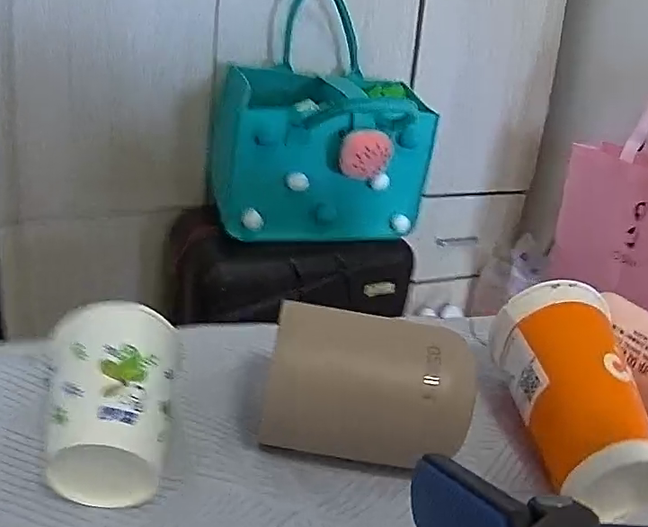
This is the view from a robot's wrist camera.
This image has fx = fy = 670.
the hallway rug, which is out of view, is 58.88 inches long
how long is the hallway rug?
the hallway rug is 58.88 inches long.

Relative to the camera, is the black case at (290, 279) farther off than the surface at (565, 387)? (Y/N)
Y

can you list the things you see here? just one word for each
cups, bag, case, tablecloth, cabinet

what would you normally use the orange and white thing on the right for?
holding drinks

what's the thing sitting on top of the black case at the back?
a teal tote bag

